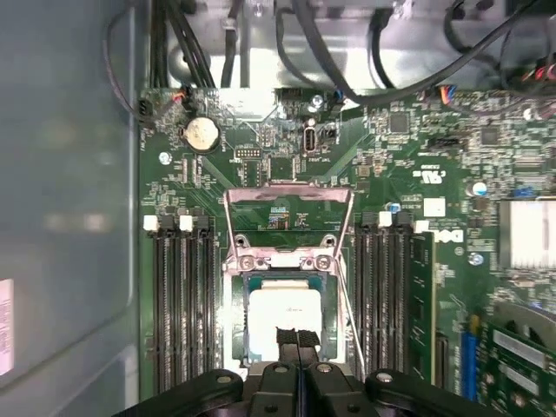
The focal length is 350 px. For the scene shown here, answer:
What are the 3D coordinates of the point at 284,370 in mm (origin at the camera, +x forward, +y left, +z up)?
(110, -3, -50)

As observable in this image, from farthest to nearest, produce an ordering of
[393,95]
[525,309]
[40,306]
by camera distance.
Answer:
[393,95] > [525,309] > [40,306]

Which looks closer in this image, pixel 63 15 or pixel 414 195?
pixel 63 15

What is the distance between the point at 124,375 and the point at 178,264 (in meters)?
0.072

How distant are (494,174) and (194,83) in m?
0.206

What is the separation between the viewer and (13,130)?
0.115 meters

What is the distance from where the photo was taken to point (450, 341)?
0.219m

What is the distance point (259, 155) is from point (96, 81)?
97mm

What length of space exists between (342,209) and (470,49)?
0.405 feet

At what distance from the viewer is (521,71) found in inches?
9.15

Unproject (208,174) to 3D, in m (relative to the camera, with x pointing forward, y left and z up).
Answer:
(0.217, 0.043, 0.025)

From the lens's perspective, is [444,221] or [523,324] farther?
[444,221]

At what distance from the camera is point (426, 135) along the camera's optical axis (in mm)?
219

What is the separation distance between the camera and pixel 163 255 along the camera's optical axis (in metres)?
0.213

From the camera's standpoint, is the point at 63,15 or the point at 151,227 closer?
the point at 63,15

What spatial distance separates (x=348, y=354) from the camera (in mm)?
216

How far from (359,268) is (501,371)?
0.092 m

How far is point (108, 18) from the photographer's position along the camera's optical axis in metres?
0.180

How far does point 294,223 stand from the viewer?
218 mm

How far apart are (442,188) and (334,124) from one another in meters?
0.080

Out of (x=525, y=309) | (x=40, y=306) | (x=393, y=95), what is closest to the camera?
(x=40, y=306)

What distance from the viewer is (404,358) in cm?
21.6

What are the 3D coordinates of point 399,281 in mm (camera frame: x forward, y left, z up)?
(215, -77, -43)
